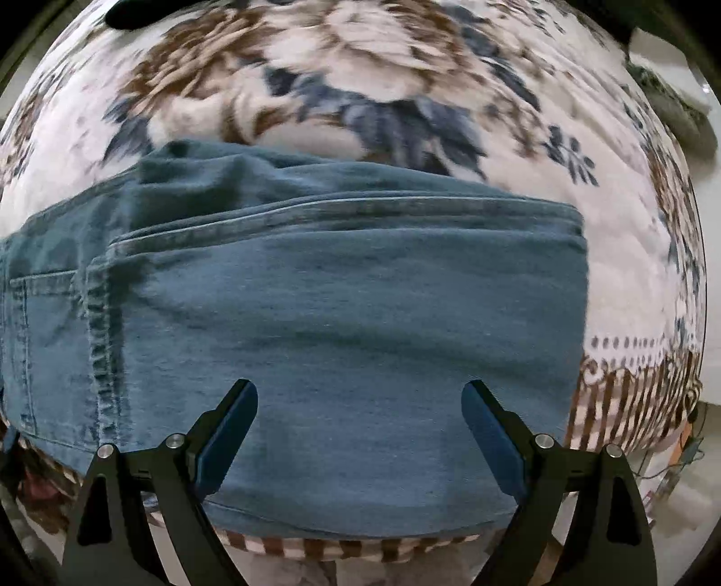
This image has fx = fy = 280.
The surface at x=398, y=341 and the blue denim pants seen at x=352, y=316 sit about 2.7 centimetres from each other.
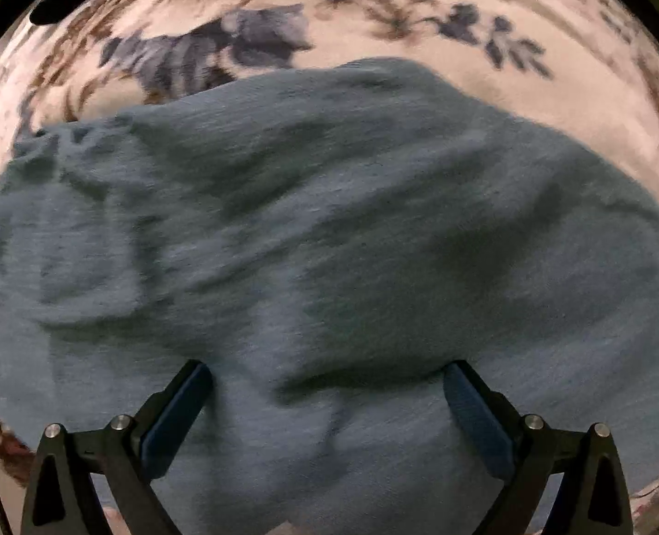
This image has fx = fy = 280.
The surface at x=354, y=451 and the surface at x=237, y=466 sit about 4.6 centimetres from each other.
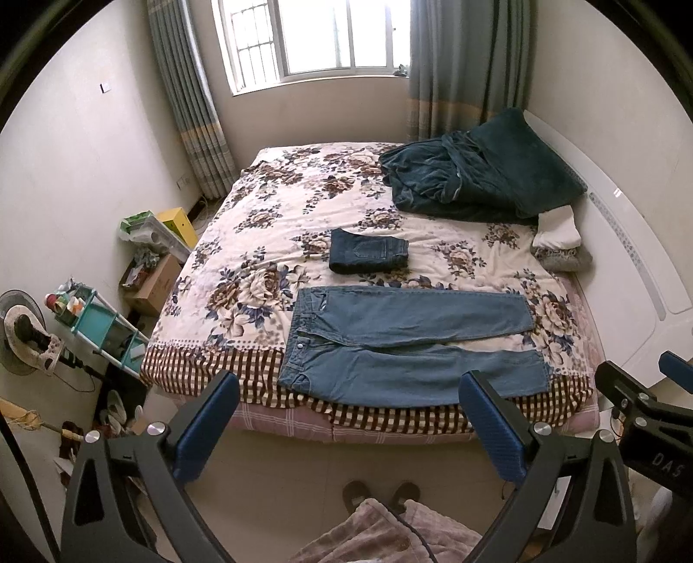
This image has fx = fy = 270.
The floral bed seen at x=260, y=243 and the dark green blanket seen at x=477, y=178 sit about 104.0 centimetres from each other.
